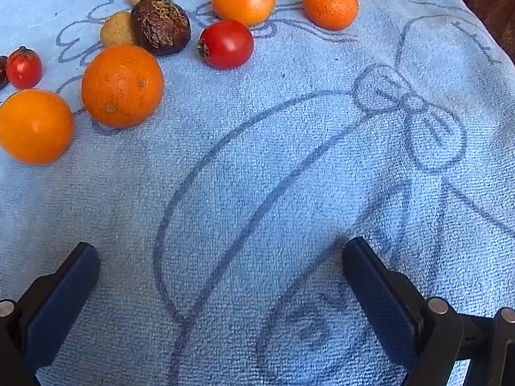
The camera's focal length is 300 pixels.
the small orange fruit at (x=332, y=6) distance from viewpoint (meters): 0.166
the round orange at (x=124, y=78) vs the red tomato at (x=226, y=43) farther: red tomato
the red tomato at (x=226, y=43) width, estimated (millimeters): 30
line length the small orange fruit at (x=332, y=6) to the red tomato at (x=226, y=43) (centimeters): 8.2
